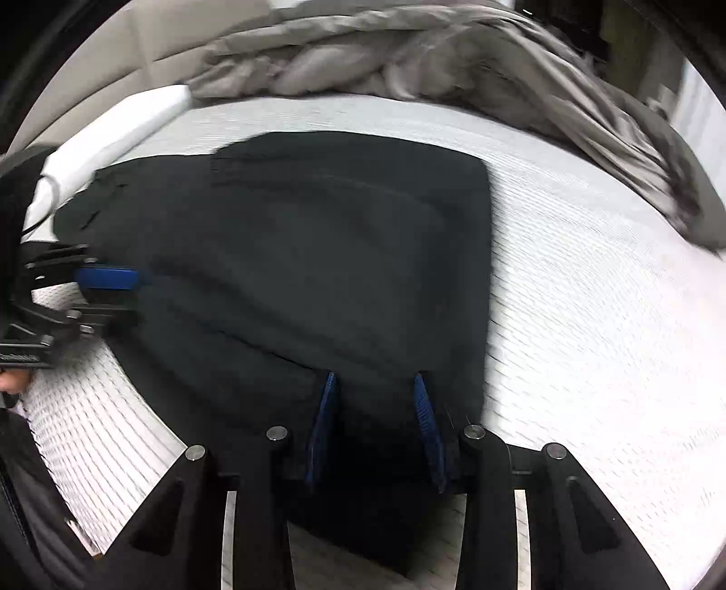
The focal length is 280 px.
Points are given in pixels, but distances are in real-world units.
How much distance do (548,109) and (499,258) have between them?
525 millimetres

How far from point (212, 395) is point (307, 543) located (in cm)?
8.2

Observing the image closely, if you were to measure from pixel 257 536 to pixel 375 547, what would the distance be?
2.80 inches

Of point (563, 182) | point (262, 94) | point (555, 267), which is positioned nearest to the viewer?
point (555, 267)

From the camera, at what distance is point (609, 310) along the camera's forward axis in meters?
0.184

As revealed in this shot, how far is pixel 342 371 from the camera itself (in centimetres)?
12.8

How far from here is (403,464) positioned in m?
0.106

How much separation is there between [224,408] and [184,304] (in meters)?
0.072

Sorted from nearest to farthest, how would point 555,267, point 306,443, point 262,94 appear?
1. point 306,443
2. point 555,267
3. point 262,94

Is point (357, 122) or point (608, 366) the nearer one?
point (608, 366)

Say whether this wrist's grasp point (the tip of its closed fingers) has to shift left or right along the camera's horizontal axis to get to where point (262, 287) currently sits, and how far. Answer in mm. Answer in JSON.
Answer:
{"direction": "left", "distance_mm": 63}

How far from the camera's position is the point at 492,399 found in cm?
14.0

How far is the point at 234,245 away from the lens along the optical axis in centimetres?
16.7

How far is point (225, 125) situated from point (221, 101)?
278 mm

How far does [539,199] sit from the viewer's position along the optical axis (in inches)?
10.99

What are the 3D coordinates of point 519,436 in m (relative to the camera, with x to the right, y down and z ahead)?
(0.081, 0.069, 0.127)

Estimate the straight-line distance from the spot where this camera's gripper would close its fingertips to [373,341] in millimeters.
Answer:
23

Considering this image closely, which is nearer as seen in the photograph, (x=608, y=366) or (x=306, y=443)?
(x=306, y=443)

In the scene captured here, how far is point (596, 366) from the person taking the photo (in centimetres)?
15.2

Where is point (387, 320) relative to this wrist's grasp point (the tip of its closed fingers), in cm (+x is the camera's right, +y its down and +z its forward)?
(0.7, -3.1, 1.4)

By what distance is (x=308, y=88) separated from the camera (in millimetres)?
470

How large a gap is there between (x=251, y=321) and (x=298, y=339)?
29 millimetres

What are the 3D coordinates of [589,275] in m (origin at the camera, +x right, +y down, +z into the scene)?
(0.207, -0.034, 0.207)

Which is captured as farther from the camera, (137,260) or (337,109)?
(337,109)

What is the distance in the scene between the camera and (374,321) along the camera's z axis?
0.143m

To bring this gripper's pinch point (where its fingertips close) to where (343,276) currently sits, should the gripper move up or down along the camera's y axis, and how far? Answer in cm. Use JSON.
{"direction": "up", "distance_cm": 5.6}

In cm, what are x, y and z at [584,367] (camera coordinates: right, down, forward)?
(14.8, 4.0, 15.2)
